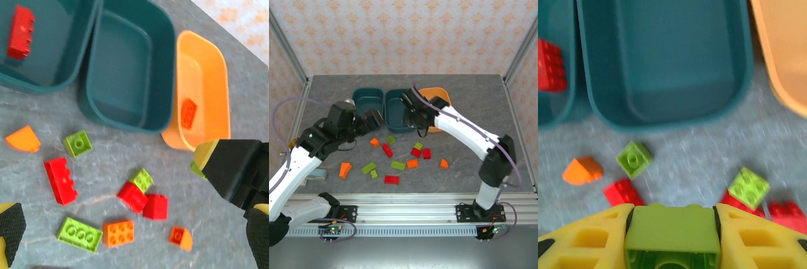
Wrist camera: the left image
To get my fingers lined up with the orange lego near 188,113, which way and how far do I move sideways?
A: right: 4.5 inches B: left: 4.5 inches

A

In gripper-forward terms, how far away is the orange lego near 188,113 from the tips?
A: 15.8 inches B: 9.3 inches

A

